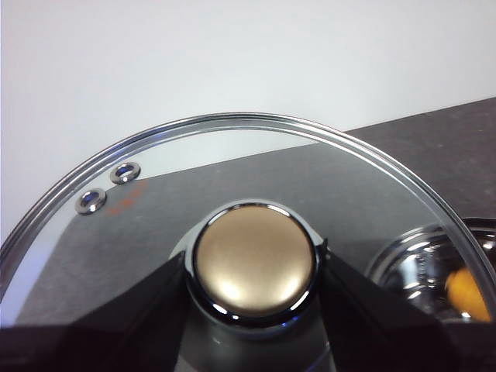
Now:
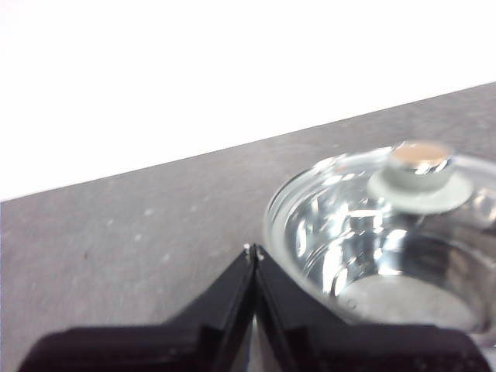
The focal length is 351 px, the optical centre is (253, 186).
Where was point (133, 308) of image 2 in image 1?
hidden
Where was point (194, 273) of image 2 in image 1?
hidden
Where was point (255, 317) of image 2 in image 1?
on the gripper
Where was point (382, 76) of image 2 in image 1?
out of view
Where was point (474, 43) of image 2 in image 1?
out of view
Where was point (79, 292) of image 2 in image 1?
hidden
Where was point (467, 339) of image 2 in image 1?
on the gripper
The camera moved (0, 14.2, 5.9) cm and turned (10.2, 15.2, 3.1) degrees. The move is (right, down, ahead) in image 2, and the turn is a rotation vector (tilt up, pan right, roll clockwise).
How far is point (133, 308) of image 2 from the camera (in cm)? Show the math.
In image 1: hidden, so can't triangulate
Depth by eye ≈ 40.8 cm
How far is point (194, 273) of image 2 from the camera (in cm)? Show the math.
In image 1: hidden, so can't triangulate
Depth by eye ≈ 44.6 cm
